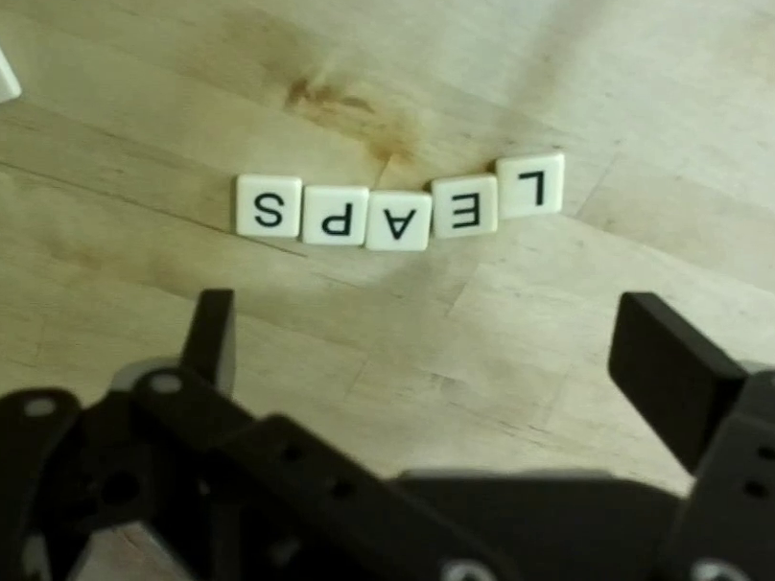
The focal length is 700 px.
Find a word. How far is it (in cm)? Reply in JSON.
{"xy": [340, 215], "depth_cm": 20.7}
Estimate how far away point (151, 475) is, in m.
0.115
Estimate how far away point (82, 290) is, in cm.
22.5
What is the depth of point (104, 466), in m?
0.111
